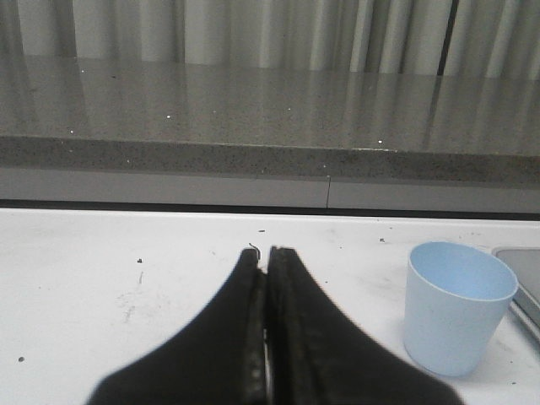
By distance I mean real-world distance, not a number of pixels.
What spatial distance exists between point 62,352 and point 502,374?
34.5 cm

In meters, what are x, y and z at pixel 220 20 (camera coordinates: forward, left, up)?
(1.067, 0.128, 0.418)

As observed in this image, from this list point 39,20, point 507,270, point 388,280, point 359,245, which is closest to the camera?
point 507,270

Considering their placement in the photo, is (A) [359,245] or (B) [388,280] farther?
(A) [359,245]

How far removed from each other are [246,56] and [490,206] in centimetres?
75.8

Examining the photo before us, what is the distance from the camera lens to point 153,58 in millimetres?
1081

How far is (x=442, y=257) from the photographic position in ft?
1.154

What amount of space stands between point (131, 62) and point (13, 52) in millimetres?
319

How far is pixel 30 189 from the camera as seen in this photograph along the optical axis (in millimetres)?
528

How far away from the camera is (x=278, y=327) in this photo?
90mm

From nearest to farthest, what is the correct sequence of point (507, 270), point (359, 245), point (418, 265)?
point (507, 270) → point (418, 265) → point (359, 245)

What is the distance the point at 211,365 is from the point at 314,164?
18.37 inches

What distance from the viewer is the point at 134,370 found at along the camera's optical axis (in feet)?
0.199

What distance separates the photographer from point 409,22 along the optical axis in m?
1.090

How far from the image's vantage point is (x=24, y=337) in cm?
33.5

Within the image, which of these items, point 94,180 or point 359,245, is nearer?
point 359,245

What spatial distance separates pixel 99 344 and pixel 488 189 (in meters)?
0.491

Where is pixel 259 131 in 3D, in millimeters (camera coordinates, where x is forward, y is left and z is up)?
(562, 15, 71)

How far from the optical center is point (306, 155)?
51.6cm

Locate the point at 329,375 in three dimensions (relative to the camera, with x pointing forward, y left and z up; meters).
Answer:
(0.061, -0.009, -0.028)

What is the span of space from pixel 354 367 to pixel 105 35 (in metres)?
1.177

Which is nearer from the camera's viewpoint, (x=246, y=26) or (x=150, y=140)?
(x=150, y=140)

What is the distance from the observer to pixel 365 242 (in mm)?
496
